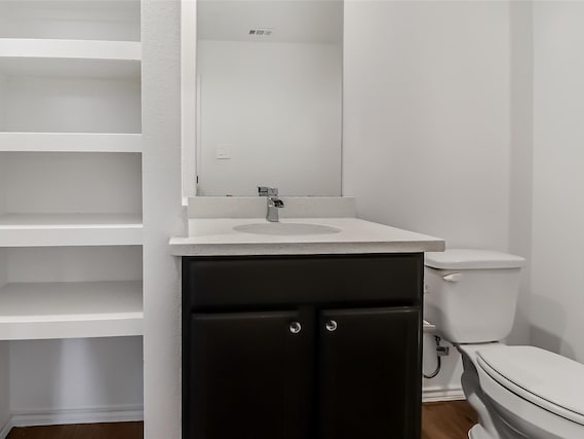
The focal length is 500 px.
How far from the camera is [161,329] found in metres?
1.50

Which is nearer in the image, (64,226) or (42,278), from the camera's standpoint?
(64,226)

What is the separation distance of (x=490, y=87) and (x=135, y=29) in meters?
1.55

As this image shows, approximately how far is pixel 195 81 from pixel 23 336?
1.17 metres

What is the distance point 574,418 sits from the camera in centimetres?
137

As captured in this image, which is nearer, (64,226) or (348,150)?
(64,226)

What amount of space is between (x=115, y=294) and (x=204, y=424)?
657 mm

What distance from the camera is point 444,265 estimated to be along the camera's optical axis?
1936mm

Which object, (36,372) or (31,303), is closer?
(31,303)

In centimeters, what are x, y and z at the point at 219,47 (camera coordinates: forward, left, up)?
(212, 31, 72)

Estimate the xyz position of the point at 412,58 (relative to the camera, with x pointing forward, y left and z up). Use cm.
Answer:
(223, -54, 72)

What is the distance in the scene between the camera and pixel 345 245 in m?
1.40

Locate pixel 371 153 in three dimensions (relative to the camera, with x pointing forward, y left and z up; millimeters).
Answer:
(2236, -354, 294)

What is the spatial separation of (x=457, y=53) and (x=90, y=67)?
154cm

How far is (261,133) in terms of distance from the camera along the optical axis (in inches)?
84.6

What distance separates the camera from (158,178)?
151 cm

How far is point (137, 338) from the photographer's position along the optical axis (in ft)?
6.64

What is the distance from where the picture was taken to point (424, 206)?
2272mm

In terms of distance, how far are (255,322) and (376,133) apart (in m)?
1.19

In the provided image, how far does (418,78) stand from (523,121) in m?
0.55

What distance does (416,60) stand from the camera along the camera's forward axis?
223 centimetres
